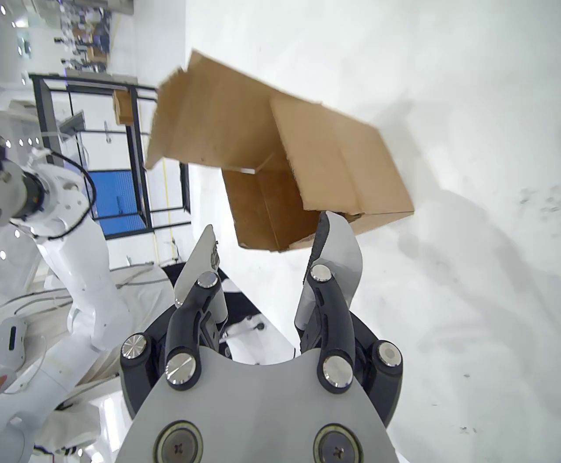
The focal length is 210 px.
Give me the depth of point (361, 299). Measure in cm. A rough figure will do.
21
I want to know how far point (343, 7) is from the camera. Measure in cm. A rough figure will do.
17
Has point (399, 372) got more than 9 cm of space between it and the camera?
No
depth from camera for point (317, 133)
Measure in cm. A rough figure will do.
13
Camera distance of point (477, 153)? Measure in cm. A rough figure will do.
12
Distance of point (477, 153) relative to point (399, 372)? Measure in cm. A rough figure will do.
15
